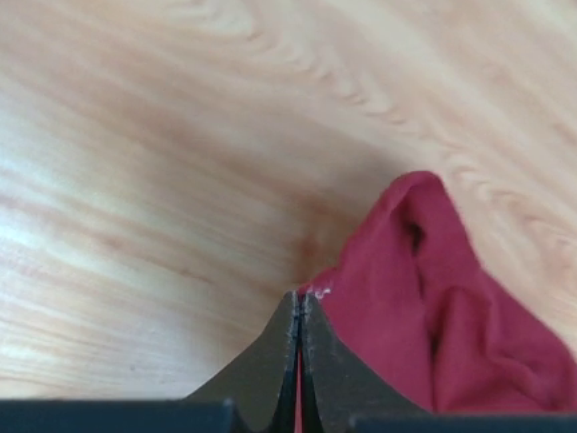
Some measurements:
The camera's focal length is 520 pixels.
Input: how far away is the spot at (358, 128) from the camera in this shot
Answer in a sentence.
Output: The depth of the spot at (358, 128) is 0.297 m.
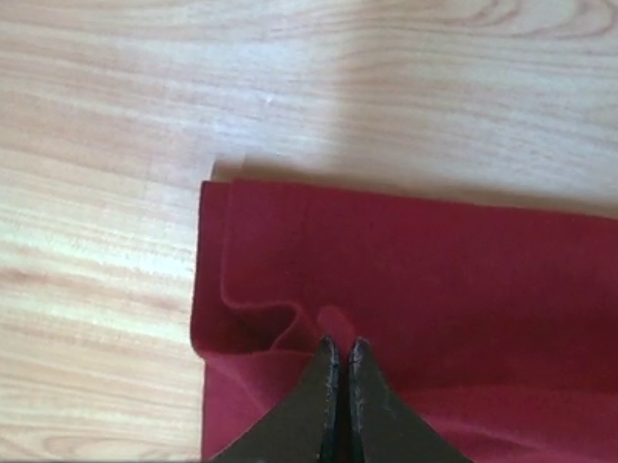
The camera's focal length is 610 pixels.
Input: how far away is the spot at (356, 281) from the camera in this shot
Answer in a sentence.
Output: The depth of the spot at (356, 281) is 0.213 m.
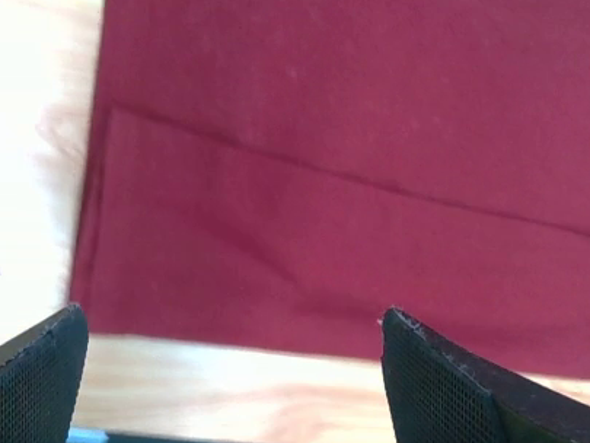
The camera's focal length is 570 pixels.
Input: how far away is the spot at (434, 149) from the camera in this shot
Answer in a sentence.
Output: The depth of the spot at (434, 149) is 0.365 m.
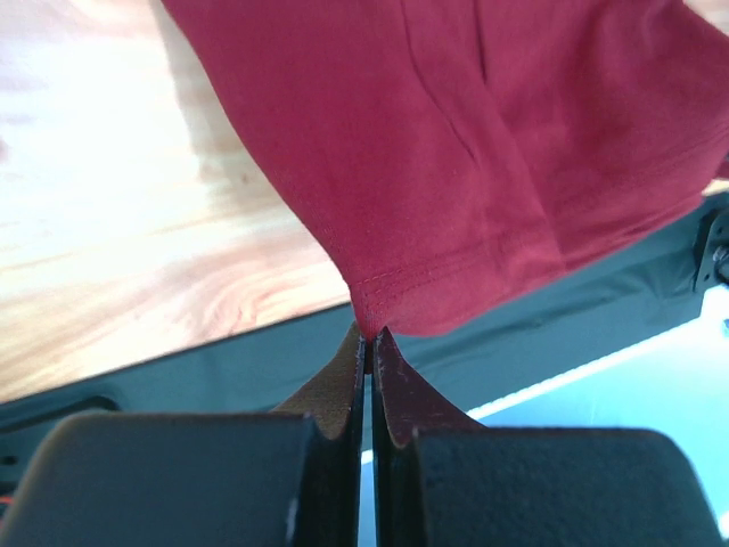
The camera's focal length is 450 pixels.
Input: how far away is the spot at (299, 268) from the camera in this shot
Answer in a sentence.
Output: The depth of the spot at (299, 268) is 0.238 m.
